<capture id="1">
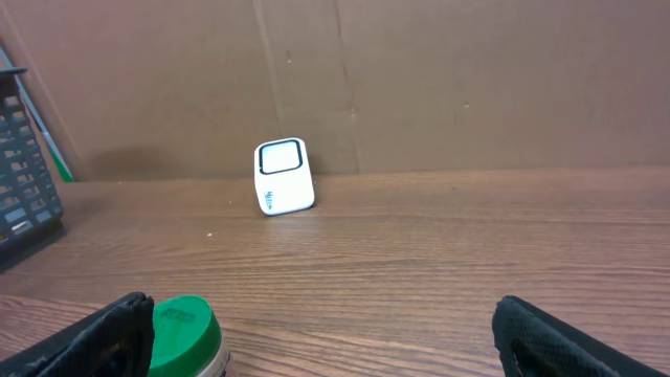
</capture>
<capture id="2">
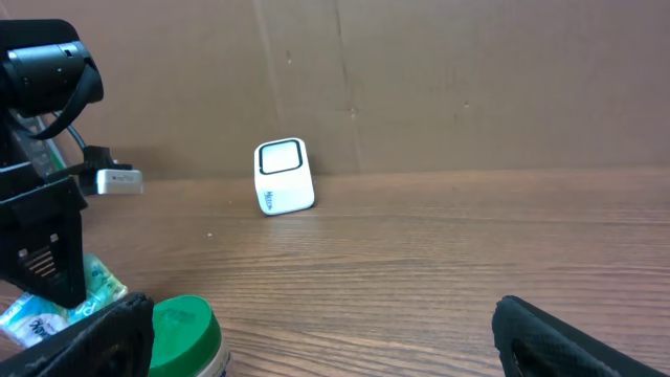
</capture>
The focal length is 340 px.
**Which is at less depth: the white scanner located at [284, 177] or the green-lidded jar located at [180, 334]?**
The green-lidded jar.

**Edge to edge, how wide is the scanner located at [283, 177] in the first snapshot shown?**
Approximately 8.9 cm.

